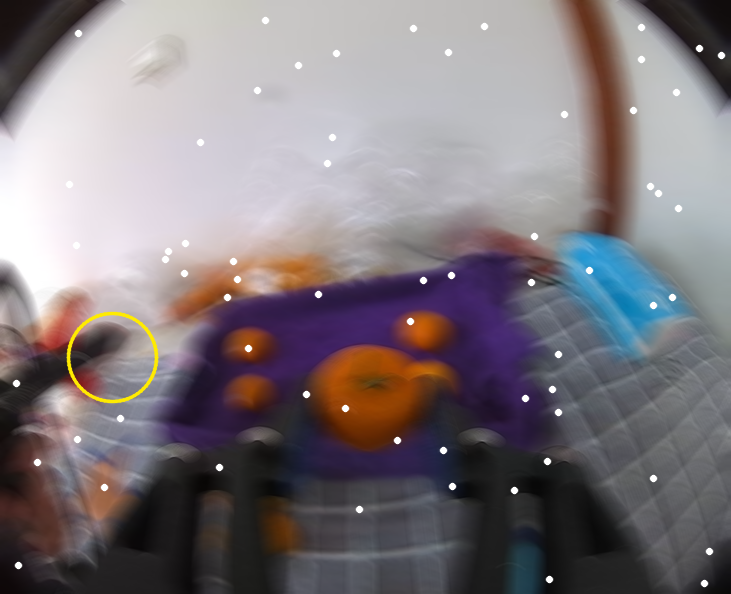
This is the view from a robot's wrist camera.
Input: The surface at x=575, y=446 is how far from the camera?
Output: 14.4 cm.
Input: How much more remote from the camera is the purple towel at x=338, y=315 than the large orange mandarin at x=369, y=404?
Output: 24.3 cm.
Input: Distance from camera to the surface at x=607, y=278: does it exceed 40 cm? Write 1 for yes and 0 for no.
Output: 0
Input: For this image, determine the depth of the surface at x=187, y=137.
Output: 35.4 cm.
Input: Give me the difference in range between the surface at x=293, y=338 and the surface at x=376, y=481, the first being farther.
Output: 14.4 cm.
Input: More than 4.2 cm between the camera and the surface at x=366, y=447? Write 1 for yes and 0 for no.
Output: 1
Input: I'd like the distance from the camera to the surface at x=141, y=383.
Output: 30.7 cm.
